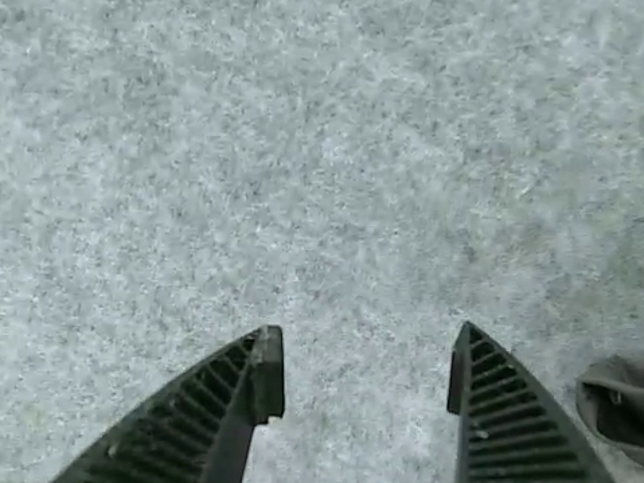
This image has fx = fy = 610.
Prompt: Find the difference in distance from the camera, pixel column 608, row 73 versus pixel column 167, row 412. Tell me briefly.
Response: 81 mm, approximately.

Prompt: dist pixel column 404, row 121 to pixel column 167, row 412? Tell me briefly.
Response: Estimated: 120 mm.

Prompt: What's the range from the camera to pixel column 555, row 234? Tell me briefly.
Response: Maybe 190 mm.

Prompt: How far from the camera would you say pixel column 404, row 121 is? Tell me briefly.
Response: Roughly 189 mm.

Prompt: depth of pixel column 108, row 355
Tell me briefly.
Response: About 210 mm from the camera.

